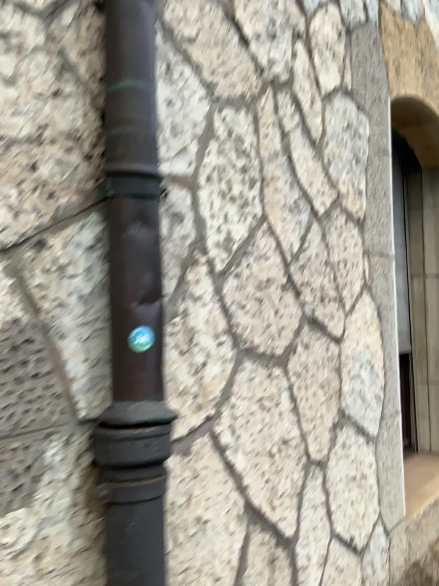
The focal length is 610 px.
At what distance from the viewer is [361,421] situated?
2267mm

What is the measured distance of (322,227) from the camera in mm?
2051

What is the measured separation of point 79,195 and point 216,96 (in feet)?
1.90

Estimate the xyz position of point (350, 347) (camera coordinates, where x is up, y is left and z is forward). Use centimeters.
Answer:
(-20, -48, 223)

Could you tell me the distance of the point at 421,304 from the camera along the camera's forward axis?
3885 millimetres

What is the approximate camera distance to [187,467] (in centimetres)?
139

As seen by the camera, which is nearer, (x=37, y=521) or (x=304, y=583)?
(x=37, y=521)

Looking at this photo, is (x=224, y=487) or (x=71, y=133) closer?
(x=71, y=133)

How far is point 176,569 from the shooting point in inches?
52.0

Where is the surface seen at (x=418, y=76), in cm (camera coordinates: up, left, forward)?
(113, -104, 316)

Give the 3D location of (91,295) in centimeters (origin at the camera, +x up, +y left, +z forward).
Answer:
(-1, 25, 117)

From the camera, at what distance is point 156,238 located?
3.76 ft

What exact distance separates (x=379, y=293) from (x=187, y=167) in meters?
1.32

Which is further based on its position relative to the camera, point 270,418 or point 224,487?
point 270,418

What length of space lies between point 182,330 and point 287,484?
642 millimetres

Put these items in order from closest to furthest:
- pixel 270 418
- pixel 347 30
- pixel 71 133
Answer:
pixel 71 133 < pixel 270 418 < pixel 347 30

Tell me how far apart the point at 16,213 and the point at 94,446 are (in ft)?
1.44

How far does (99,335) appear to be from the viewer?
1.16 m

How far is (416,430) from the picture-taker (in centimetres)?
388

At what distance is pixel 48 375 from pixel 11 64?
0.53 m

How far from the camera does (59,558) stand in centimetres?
108

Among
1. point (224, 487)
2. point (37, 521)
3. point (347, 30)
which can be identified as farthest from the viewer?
point (347, 30)

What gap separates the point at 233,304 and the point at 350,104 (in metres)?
1.18
